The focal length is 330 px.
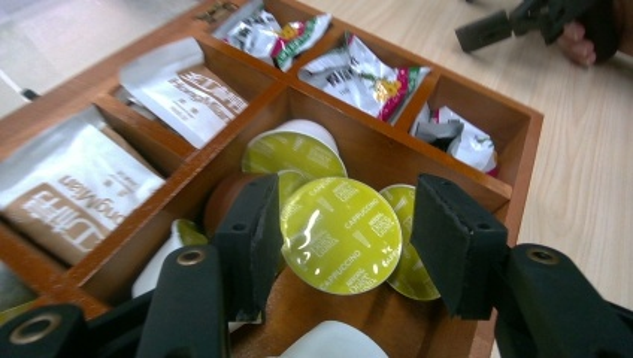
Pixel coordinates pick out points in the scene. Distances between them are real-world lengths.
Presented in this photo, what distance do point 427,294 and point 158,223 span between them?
11.7 cm

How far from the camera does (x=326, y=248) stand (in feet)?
0.44

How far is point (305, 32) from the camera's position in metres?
0.20

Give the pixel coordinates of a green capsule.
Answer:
[341, 233]

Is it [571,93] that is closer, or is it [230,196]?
[230,196]

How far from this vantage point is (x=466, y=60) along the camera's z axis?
28.5cm

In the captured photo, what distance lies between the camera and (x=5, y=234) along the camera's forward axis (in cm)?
10.9

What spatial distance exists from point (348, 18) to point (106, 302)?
11.27 inches

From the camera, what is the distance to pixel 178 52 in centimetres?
16.9

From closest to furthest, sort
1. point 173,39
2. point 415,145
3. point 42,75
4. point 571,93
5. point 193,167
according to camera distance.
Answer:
point 193,167 → point 415,145 → point 173,39 → point 42,75 → point 571,93

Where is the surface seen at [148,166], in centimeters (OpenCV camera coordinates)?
(-7.8, -0.6, 15.0)

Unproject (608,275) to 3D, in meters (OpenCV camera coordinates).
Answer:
(0.169, 0.056, 0.187)

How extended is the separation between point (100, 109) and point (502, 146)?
214 millimetres

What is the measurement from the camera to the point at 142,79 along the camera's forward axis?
0.15 meters

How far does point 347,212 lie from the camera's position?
0.467ft

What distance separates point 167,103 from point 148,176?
3.7cm

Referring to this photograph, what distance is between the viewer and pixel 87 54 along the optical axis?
0.23 metres

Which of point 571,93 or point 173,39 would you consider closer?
point 173,39
